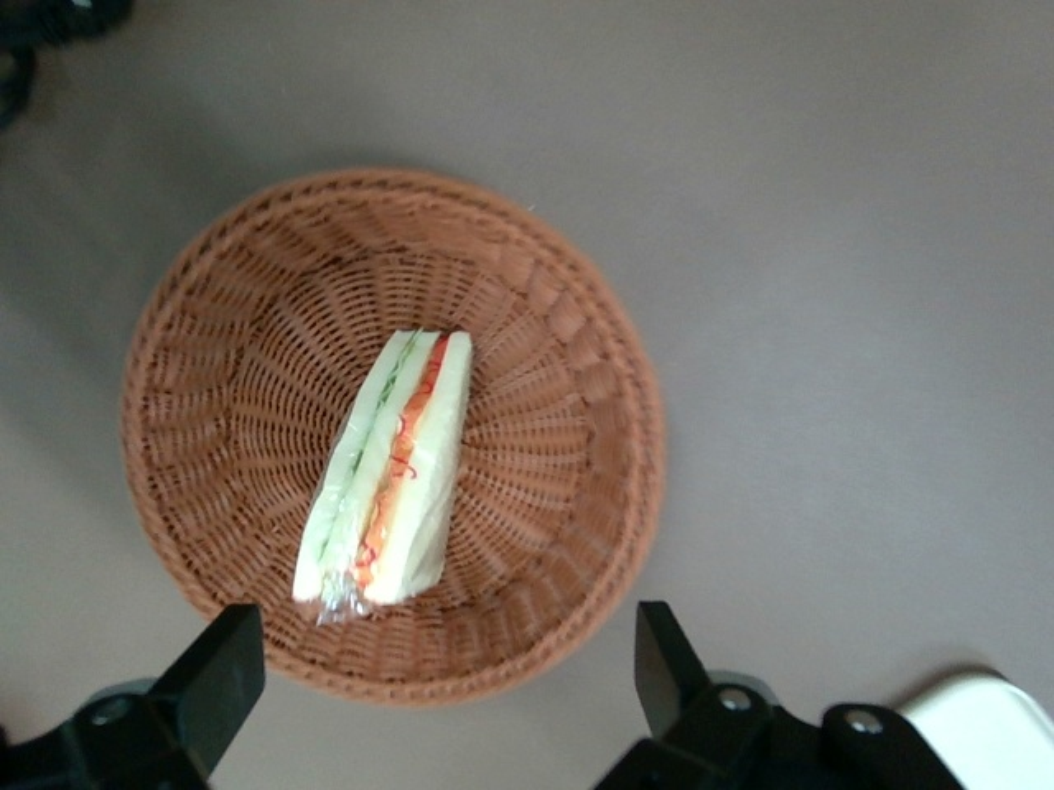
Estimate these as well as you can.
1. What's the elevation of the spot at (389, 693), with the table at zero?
About 4.6 cm
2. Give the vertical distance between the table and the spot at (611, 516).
About 2.9 cm
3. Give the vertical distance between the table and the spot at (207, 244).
About 5.8 cm
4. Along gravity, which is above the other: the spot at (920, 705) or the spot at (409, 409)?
The spot at (409, 409)
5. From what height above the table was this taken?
About 37.2 cm
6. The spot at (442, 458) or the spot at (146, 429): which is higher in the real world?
The spot at (442, 458)
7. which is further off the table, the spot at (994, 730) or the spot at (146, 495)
The spot at (146, 495)
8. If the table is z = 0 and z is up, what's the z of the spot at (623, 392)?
About 4.1 cm
